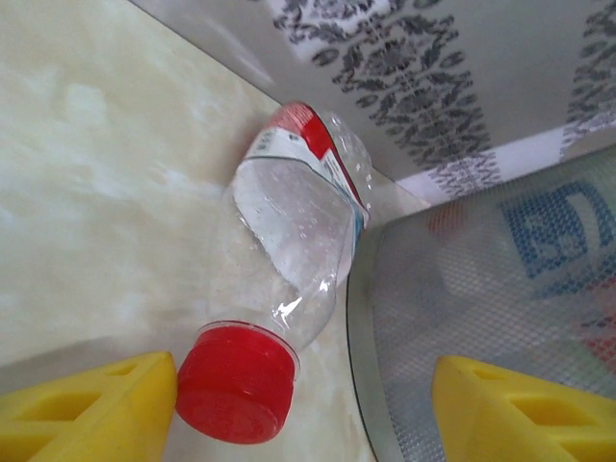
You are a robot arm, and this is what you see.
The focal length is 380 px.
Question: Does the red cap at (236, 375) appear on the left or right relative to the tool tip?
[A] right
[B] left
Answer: B

